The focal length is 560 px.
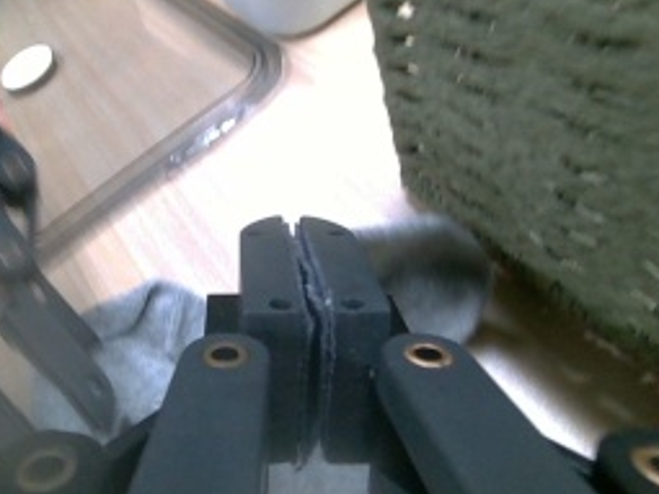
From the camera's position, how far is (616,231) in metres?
0.128

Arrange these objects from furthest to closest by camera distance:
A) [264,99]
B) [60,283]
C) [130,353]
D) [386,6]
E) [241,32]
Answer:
[241,32] > [264,99] > [60,283] > [130,353] > [386,6]

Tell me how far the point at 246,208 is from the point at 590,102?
13.3 centimetres

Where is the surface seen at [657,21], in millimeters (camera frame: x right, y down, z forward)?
(48, -34, 90)

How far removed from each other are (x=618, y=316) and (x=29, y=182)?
0.147m

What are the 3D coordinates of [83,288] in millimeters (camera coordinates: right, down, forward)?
(-98, 17, 214)

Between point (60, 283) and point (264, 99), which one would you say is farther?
point (264, 99)

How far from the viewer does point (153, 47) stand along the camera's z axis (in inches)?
11.52

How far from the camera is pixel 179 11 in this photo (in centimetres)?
30.5

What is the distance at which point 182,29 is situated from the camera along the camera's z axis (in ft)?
0.969

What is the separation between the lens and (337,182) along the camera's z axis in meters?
0.212

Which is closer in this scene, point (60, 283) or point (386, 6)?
point (386, 6)

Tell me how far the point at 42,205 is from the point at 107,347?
3.73 inches

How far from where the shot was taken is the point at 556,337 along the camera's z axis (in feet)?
0.536

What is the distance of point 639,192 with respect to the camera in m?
0.116

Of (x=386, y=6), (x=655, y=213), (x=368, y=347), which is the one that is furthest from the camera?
(x=386, y=6)

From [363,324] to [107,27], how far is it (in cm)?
31.3

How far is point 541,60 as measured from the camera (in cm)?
11.3

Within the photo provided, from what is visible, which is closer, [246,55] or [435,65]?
[435,65]

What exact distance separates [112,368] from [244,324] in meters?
0.132

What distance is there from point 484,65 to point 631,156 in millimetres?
35

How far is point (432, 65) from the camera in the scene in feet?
0.462

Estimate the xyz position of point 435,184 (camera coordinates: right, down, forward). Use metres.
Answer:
(0.032, -0.020, 0.182)
